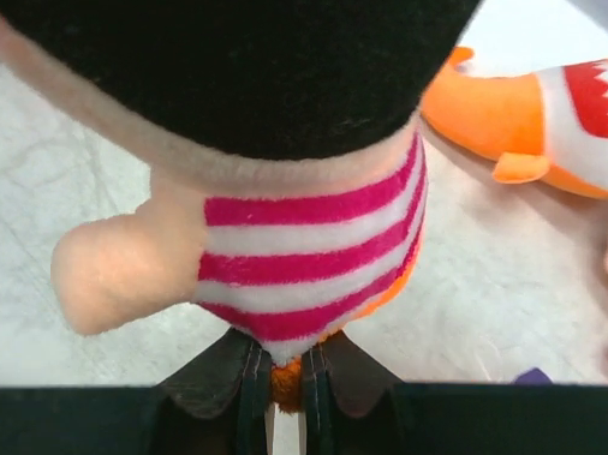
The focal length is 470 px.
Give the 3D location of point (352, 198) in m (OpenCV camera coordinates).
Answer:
(0.009, -0.005, 0.087)

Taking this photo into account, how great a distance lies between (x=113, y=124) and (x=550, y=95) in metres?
0.340

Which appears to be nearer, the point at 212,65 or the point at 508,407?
the point at 508,407

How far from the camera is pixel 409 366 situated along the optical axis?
0.328m

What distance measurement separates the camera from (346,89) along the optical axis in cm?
6.6

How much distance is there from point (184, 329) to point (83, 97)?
0.882ft

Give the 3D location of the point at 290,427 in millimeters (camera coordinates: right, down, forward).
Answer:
(-9, 131, 304)

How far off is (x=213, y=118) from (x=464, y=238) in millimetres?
331

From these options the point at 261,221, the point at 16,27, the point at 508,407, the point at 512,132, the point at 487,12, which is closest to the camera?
the point at 508,407

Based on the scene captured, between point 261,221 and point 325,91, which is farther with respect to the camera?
point 261,221

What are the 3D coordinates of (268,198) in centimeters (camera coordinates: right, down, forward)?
(-0.6, -0.5, 8.6)

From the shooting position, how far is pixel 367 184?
0.283 feet

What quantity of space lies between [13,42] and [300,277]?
60 millimetres

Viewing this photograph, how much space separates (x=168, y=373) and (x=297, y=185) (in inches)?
10.34

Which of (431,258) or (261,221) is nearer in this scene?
(261,221)

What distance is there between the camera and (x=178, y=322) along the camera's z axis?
0.320m

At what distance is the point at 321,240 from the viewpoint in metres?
0.090

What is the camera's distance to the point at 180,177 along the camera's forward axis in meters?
0.085

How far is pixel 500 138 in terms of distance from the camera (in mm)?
350

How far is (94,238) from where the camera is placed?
0.320 ft

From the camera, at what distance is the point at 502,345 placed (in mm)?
341

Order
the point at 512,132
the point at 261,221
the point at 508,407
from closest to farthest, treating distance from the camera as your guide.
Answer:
the point at 508,407, the point at 261,221, the point at 512,132
